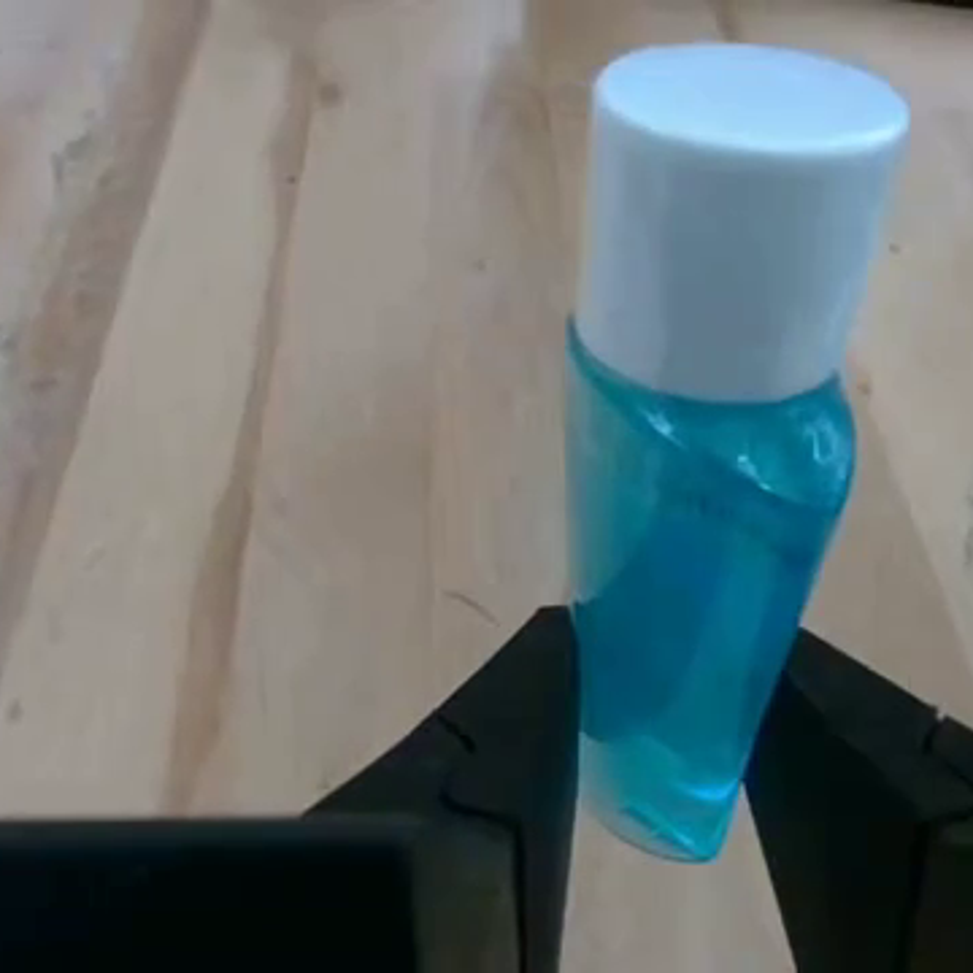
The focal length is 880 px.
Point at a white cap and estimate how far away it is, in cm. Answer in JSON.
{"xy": [747, 133], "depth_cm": 5.5}
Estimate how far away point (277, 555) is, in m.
0.218
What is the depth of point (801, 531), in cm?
7.1
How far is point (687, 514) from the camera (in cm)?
7.0
